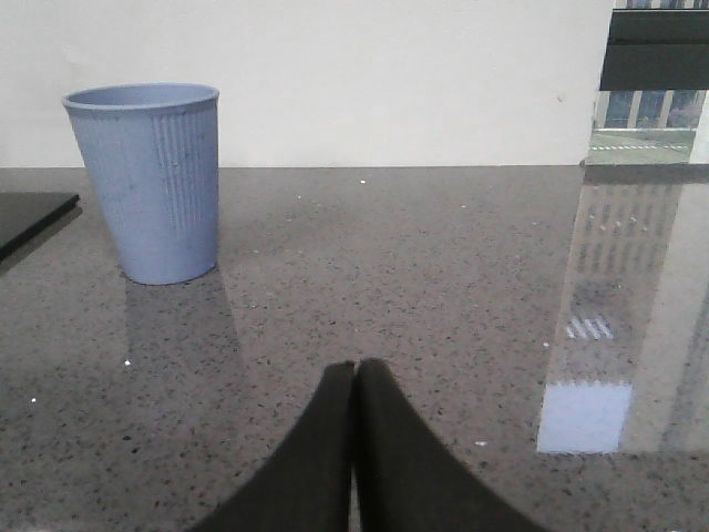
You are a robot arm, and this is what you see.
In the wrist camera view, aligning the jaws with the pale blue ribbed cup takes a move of 111 mm to the left and 3 mm up.
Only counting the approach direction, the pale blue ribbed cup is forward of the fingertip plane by 192 mm.
